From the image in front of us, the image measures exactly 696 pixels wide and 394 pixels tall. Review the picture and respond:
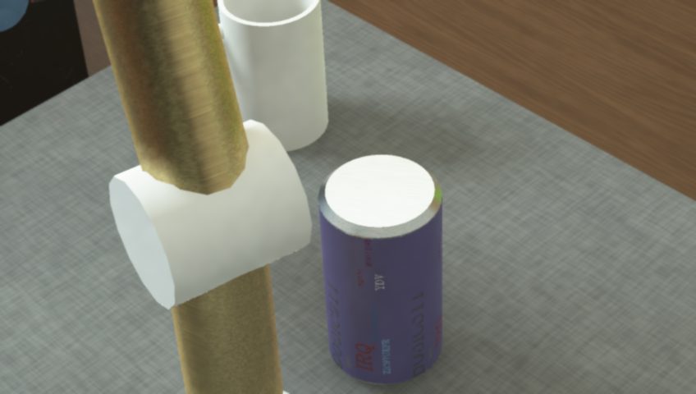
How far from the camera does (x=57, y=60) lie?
1.509m

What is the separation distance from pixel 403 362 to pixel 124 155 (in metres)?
0.284

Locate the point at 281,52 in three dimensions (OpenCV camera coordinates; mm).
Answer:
(-42, -93, 955)

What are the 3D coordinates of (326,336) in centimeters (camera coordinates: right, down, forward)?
(-1.3, 8.3, 87.8)

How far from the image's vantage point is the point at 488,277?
0.910m

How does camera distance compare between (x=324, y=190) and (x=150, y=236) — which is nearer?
(x=150, y=236)

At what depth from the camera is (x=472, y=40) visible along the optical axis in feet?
7.986

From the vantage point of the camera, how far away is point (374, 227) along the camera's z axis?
2.520ft

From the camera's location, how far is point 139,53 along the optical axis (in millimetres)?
612

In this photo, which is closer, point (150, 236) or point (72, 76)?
point (150, 236)

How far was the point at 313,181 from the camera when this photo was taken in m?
0.984

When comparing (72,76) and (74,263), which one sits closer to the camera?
(74,263)

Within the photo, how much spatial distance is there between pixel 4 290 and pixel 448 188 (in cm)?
29.0

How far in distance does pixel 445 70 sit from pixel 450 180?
0.121 m

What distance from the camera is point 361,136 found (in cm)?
101.7

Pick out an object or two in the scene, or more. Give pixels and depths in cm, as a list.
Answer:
- mug (277,66): 96.1 cm

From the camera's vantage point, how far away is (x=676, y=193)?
96.0cm

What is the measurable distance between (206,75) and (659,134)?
1.695 metres
